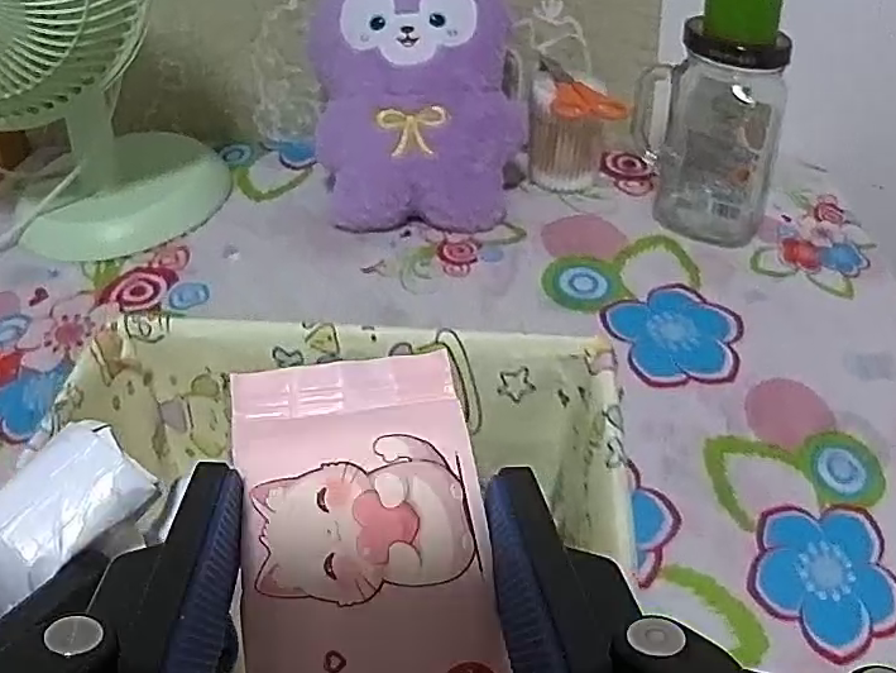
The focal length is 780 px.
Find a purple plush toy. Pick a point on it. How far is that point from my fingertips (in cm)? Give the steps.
Where the fingertips would meet: at (369, 507), depth ≈ 12.9 cm
Purple plush toy: at (407, 44), depth ≈ 48.3 cm
Ahead = object depth − fingertip depth = 48.3 − 12.9 = 35.4 cm
Right of the fingertips ≈ 2.7 cm
Down from the fingertips ≈ -19.5 cm
Distance = √(ahead² + right² + down²) = √(35.4² + 2.7² + (-19.5)²) = 40.5 cm
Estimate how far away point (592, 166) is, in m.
0.545
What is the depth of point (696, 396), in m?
0.376
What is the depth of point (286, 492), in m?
0.121
